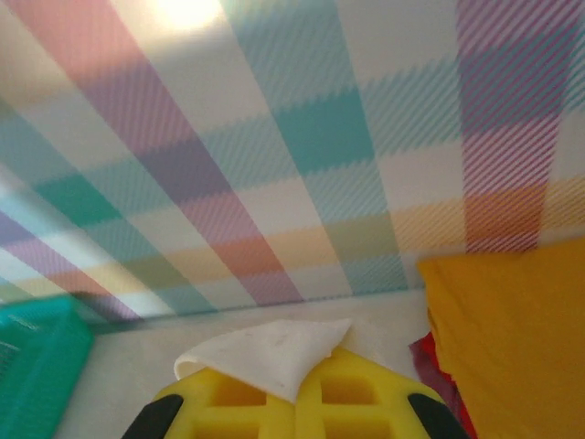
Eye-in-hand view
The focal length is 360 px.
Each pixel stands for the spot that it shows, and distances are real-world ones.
the spot at (377, 79) to the spot at (124, 26) dist ... 22.9 centimetres
camera distance the spot at (252, 278) minus the spot at (124, 26) ... 27.6 centimetres
viewer distance to the spot at (297, 260) ... 54.0 centimetres
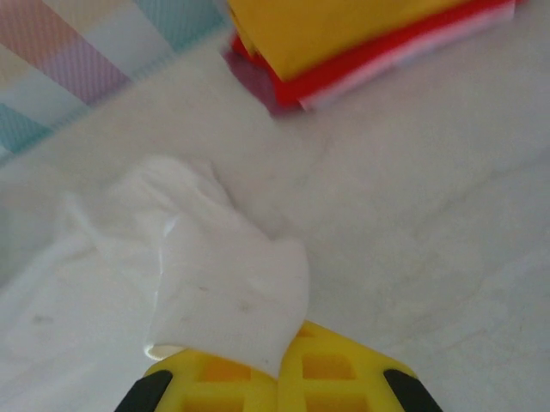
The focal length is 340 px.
the spot at (133, 345) to the spot at (53, 102) dist ... 40.7 centimetres
camera distance the spot at (48, 130) minus the spot at (278, 200) ... 22.1 centimetres
viewer distance to the spot at (133, 345) ... 35.5 centimetres
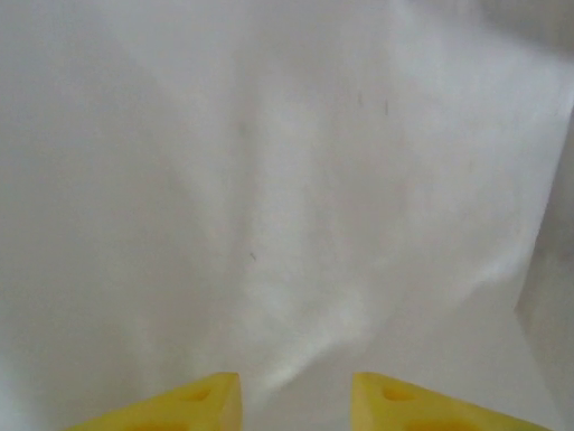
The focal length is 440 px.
the spot at (363, 315) to the spot at (492, 396) dist ... 8.6 centimetres
camera distance the spot at (538, 231) minus the spot at (253, 160) ... 7.5 centimetres
viewer distance to the spot at (322, 298) ... 16.3 centimetres
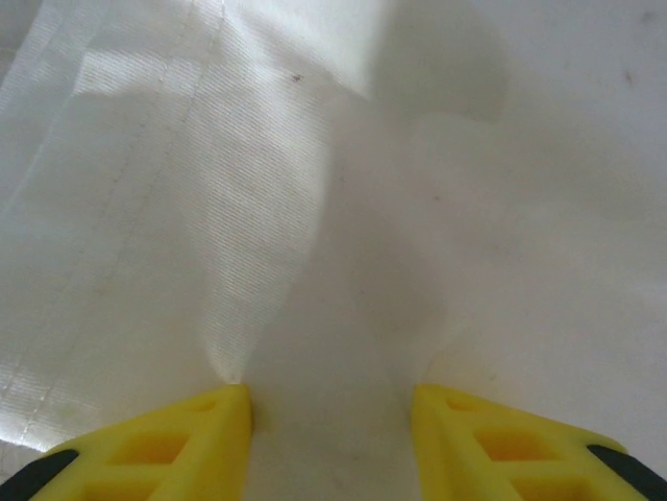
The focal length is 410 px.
the spot at (597, 216) to the spot at (238, 54) dist ... 9.3 centimetres
viewer distance to the spot at (597, 216) ... 9.9 centimetres
